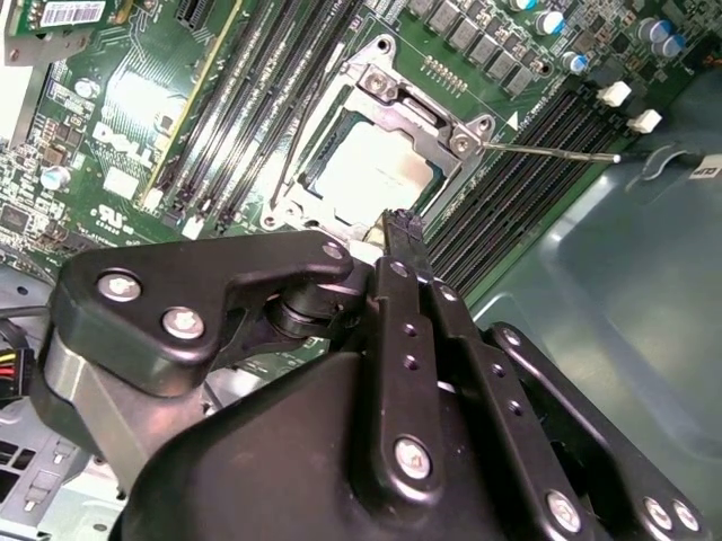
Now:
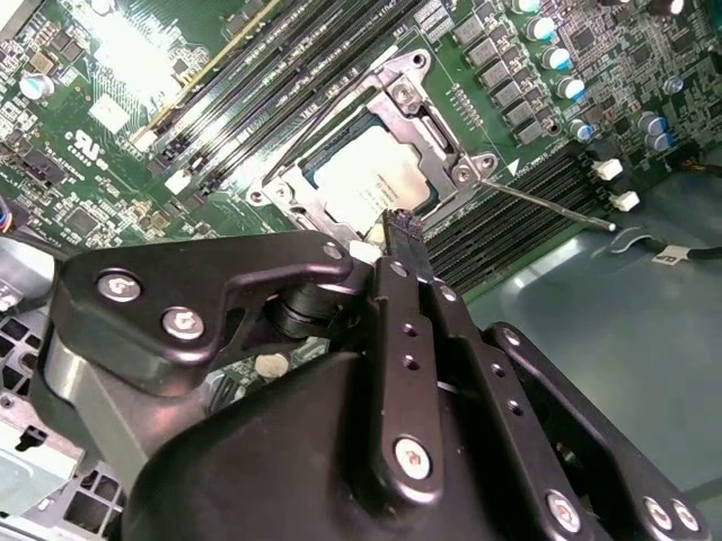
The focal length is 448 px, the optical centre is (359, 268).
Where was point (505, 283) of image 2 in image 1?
[542, 239]
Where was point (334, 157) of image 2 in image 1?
[329, 163]
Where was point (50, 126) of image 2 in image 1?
[76, 209]
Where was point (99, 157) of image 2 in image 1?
[124, 223]
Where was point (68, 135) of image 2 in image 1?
[93, 212]
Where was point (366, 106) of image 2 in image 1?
[344, 106]
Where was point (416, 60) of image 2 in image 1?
[381, 46]
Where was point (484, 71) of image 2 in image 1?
[452, 35]
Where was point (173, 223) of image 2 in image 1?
hidden
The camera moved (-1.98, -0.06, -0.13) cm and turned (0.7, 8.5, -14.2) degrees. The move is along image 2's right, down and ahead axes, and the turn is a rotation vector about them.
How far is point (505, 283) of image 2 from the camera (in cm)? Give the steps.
Same point in image 1: (542, 239)
Lens distortion: small
Without the rotation = (542, 239) rotated by (-0.7, -8.5, 14.2) degrees = (470, 281)
Parallax in x = 470 − 505 = -35 px
Pixels from centre = 470 − 359 = 111 px
Depth = (focal length × move right − pixels from centre × move ahead) ÷ parallax = (448 × (-1.98) − 111 × (-0.13)) ÷ (-35) = (-887.04 − (-14.43)) ÷ (-35) = -872.61 ÷ (-35) = 24.9 cm
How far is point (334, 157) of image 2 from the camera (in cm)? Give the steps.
Same point in image 1: (329, 163)
Lens distortion: small
Without the rotation = (329, 163) rotated by (-0.7, -8.5, 14.2) degrees = (289, 155)
Parallax in x = 289 − 334 = -45 px
Pixels from centre = 289 − 359 = -70 px
Depth = (focal length × move right − pixels from centre × move ahead) ÷ parallax = (448 × (-1.98) − (-70) × (-0.13)) ÷ (-45) = (-887.04 − 9.1) ÷ (-45) = -896.14 ÷ (-45) = 19.9 cm
